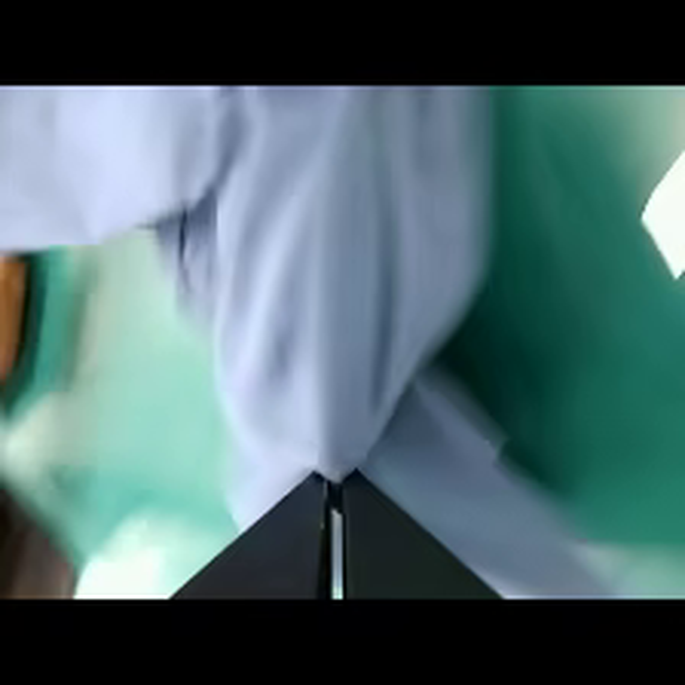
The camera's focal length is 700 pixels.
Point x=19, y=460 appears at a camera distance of 61 cm.
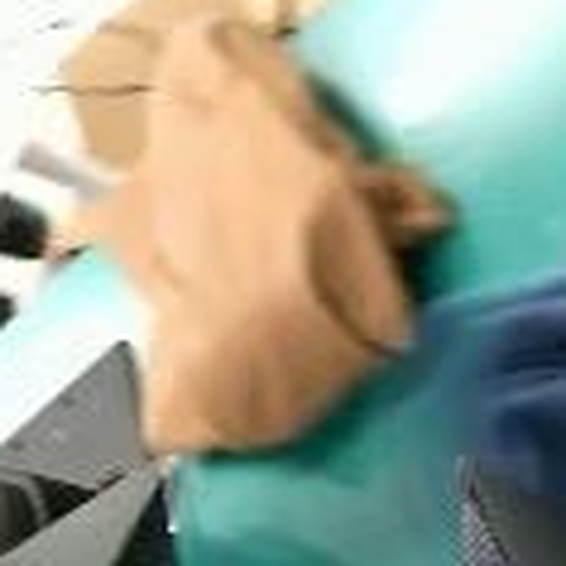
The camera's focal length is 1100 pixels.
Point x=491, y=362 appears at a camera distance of 45 cm.
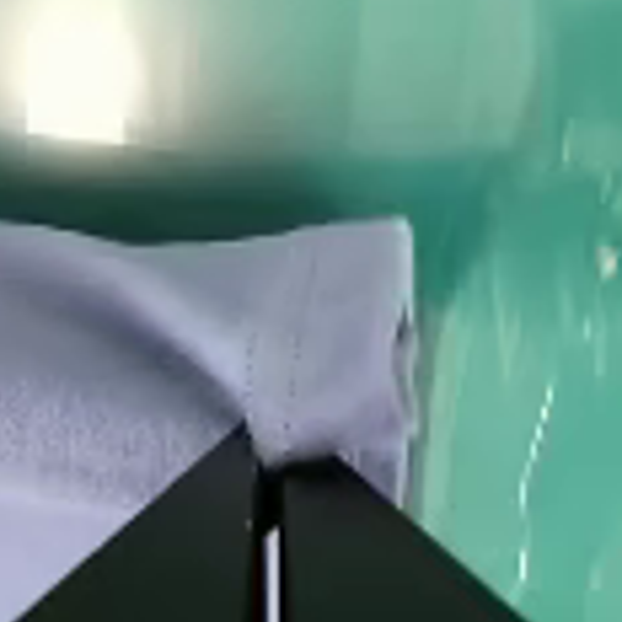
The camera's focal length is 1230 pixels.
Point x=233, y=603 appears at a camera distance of 12 cm.
